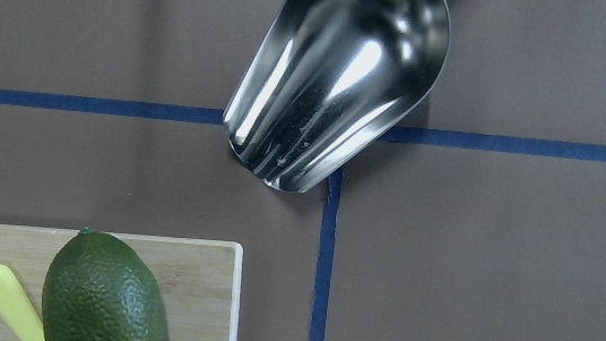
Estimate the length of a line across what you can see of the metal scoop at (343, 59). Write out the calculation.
True size ~ 9.5 cm
Edges: (276, 18), (415, 103)
Size in pixels = sqrt((415 - 276)**2 + (103 - 18)**2) = 163 px
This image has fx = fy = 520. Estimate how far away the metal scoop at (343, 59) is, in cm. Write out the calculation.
Depth = focal length * true size / size in pixels = 520 * 9.5 / 163 = 30.3 cm
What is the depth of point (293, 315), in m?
0.339
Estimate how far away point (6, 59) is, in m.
0.353
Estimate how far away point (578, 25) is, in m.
0.325
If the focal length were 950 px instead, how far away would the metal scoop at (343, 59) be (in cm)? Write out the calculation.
Depth = focal length * true size / size in pixels = 950 * 9.5 / 163 = 55.4 cm
